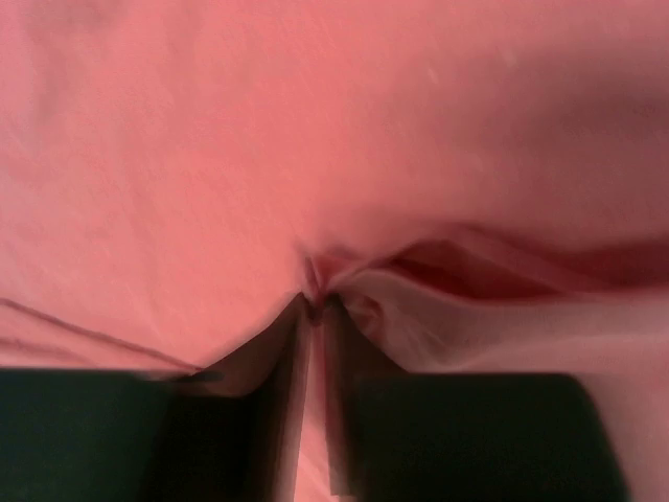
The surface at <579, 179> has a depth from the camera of 0.117 m.
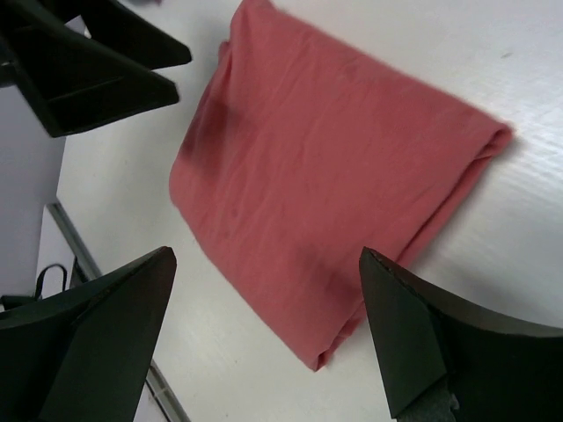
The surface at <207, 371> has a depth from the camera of 0.406 m.
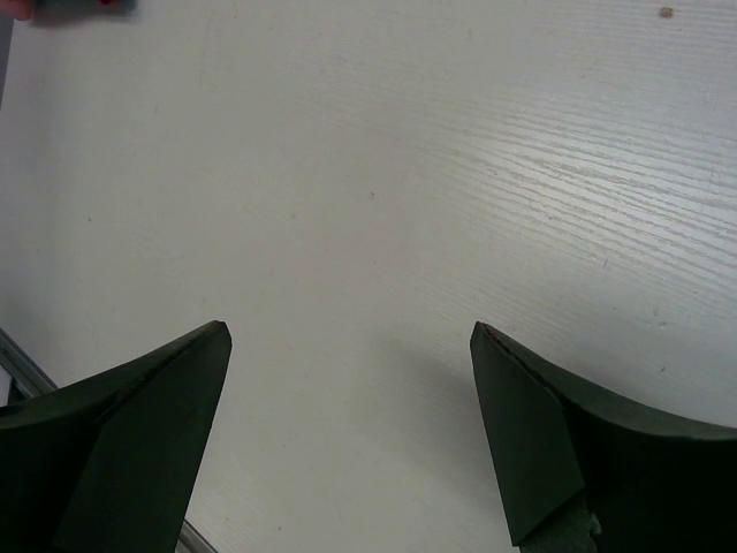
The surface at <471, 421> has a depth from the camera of 0.279 m.
